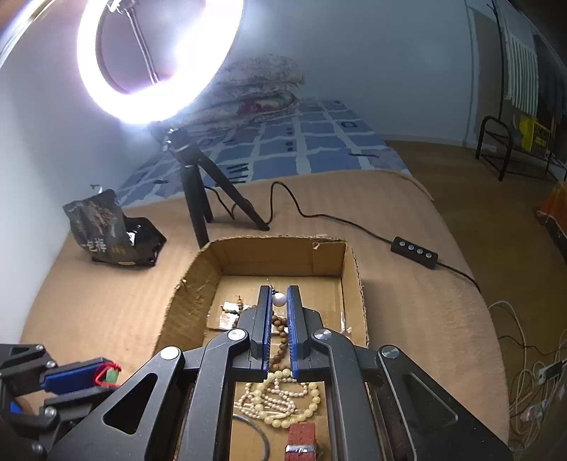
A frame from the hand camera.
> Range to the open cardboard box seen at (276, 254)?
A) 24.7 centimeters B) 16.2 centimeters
A
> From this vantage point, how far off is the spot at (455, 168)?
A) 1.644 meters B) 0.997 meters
B
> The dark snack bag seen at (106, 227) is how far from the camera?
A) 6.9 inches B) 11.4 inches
B
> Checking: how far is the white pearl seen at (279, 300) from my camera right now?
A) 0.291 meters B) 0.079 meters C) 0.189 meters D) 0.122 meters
D
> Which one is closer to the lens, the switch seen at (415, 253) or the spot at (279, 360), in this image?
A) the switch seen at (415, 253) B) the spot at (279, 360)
B
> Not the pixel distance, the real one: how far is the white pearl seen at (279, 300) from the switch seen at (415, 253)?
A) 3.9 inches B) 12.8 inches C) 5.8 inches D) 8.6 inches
D
